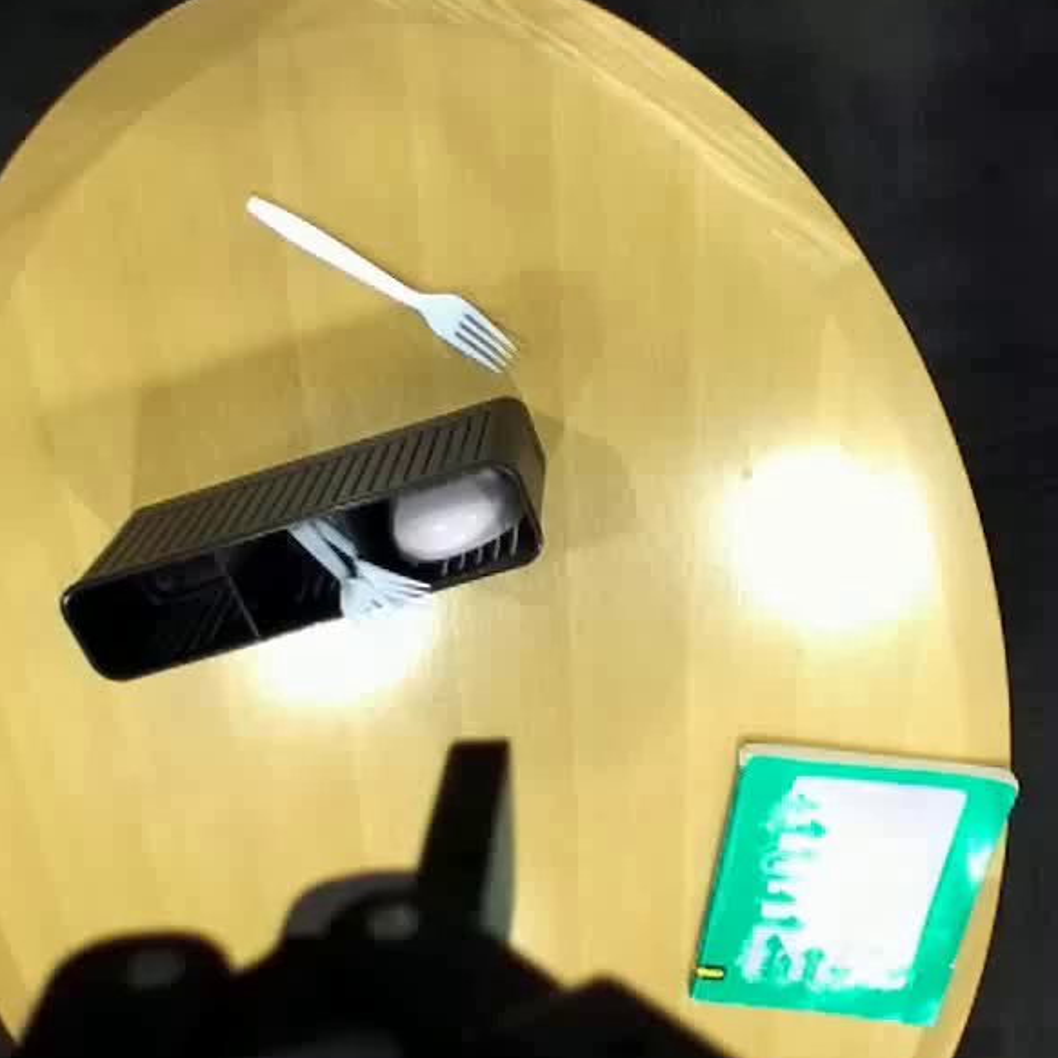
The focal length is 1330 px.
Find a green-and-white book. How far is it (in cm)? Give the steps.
Pixel: (842, 884)
Endpoints: (717, 870), (977, 900)
Span in the image = √((977 - 717)² + (900 - 870)²) = 262 px
Real span ≈ 19.7 cm
Depth = focal length · real span / span in the image = 1330 · 19.7 / 262 = 100.0 cm
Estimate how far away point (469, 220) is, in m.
0.73
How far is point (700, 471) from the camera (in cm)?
82.5
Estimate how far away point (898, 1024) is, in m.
1.05
